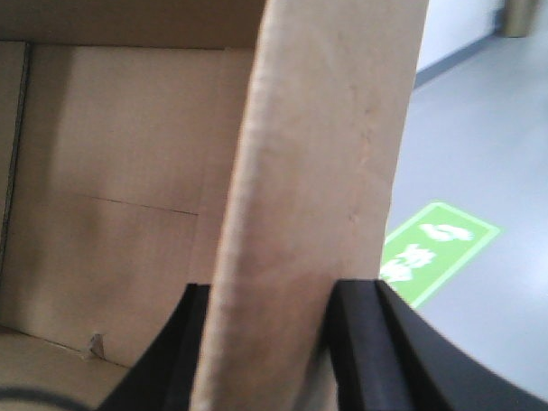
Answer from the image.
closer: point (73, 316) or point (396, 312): point (396, 312)
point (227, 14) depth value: 285 millimetres
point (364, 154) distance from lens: 139 millimetres
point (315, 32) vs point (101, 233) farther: point (101, 233)
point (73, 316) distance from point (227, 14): 277 millimetres
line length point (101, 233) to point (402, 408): 353 millimetres
